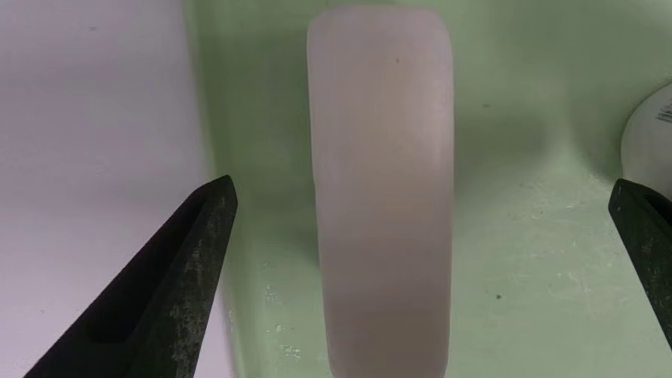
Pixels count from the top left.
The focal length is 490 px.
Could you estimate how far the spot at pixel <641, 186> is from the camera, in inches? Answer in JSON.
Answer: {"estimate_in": 4.4}
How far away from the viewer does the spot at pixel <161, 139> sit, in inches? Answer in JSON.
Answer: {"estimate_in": 6.3}
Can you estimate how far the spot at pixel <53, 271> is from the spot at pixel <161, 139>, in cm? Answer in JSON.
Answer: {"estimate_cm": 6.2}
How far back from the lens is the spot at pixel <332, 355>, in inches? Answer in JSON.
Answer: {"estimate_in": 4.3}
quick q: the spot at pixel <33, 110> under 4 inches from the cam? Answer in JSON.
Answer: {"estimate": false}
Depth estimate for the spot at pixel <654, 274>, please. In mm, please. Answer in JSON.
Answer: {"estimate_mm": 97}
